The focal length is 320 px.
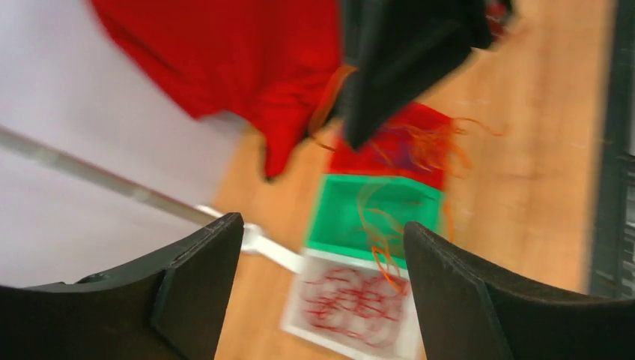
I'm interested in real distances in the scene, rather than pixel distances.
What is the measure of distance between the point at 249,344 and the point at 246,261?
15.3cm

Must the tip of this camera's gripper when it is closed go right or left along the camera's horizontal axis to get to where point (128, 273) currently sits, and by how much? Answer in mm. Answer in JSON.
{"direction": "left", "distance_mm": 47}

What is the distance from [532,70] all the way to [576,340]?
566 mm

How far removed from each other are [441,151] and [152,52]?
0.547 metres

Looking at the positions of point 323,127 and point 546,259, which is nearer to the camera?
point 546,259

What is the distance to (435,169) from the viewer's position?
1.620 ft

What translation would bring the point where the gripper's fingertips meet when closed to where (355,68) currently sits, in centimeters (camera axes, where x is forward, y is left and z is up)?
(0.9, -1.6, 7.5)

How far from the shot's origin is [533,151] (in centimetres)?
45.1

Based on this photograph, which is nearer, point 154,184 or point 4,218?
point 4,218

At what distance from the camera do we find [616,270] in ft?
1.188

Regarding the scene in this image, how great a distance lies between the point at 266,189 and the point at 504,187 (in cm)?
45.1

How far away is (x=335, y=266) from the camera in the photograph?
530 mm

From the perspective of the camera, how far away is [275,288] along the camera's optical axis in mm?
590

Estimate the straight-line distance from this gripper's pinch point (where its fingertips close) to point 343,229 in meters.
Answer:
0.413

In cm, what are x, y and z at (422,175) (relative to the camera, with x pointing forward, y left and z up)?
(50.5, -15.6, 1.2)

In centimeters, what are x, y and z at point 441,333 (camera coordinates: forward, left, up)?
(9.9, -3.6, -4.6)

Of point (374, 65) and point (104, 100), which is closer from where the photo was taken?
point (374, 65)

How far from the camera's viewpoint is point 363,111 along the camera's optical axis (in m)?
0.169

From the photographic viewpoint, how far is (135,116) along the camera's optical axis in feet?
2.050

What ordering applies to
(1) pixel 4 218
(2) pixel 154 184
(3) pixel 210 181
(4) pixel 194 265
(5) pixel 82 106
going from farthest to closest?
(3) pixel 210 181 > (2) pixel 154 184 > (5) pixel 82 106 > (1) pixel 4 218 > (4) pixel 194 265

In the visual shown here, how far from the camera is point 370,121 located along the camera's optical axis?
0.571ft

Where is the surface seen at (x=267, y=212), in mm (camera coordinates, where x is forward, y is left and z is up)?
(671, 115, -61)

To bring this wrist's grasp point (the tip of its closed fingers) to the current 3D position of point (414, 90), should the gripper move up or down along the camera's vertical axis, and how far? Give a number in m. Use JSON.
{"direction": "up", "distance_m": 0.068}

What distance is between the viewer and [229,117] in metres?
0.793

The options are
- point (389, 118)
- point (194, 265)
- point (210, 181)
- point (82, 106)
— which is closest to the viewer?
point (194, 265)

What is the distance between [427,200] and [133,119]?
56.1 cm

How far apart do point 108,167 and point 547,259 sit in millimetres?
718
